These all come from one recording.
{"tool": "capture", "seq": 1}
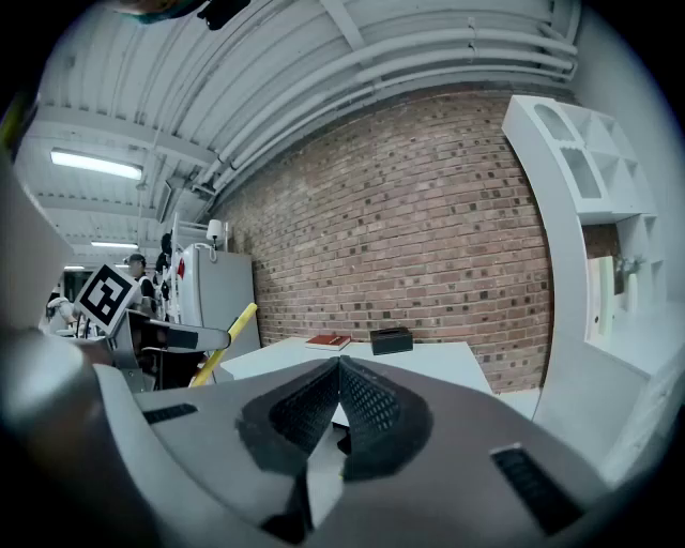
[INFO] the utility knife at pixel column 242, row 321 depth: 20.3 cm
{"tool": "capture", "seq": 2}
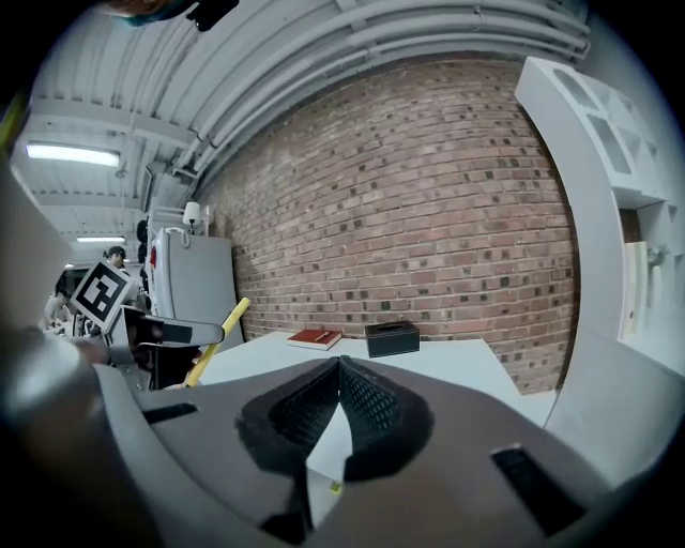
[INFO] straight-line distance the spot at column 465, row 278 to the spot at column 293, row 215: 95.4 cm
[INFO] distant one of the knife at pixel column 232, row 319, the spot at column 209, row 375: the spot at column 209, row 375
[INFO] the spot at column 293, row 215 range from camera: 92.9 cm
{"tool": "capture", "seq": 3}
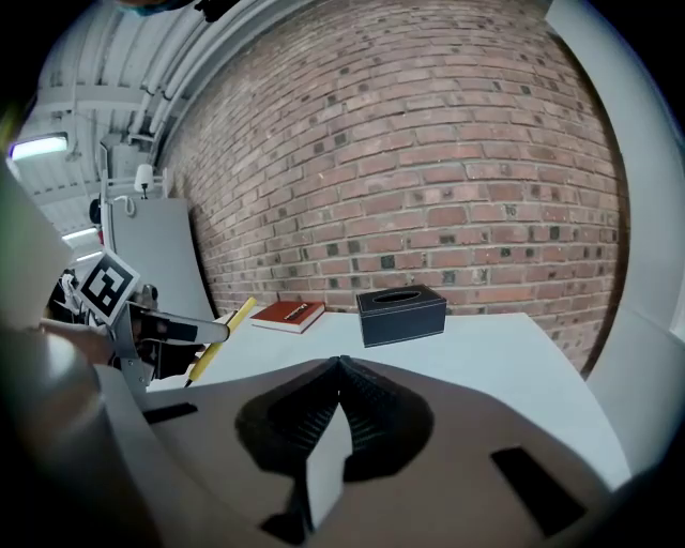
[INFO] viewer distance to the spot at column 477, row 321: 35.1 cm
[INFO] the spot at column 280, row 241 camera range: 60.1 cm
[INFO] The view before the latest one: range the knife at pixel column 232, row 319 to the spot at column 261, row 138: 161.4 cm
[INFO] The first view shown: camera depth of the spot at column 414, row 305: 82.6 cm
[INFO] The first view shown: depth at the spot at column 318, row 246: 110.7 cm
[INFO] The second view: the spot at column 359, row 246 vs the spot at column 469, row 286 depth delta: 19.9 cm
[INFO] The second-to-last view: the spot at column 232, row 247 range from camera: 124.1 cm
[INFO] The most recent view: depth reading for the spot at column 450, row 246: 39.1 cm
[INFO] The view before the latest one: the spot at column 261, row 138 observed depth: 106.7 cm
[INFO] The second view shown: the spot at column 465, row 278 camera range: 57.4 cm
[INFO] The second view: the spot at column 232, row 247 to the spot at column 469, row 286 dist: 164.9 cm
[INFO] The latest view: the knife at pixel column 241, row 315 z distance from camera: 20.0 cm
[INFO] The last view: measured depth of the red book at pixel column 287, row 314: 53.9 cm
